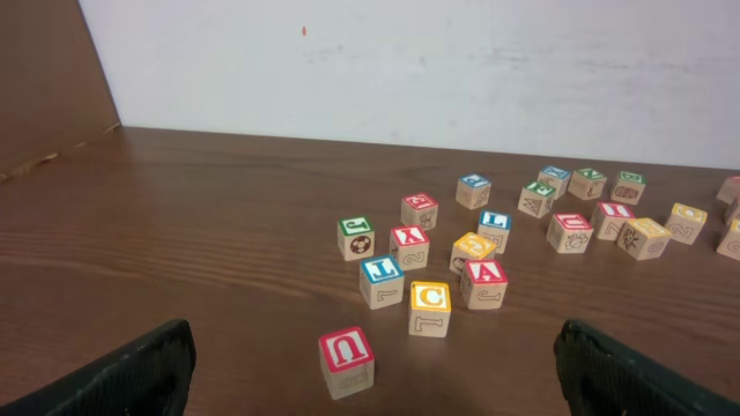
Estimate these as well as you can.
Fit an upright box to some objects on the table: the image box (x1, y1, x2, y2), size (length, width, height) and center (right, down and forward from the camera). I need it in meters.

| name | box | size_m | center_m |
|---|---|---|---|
| red letter block | [319, 327, 375, 400] | [0.032, 0.031, 0.030] | [-0.017, 0.108, 0.254] |
| yellow letter block | [409, 281, 452, 337] | [0.029, 0.028, 0.030] | [0.047, 0.081, 0.297] |

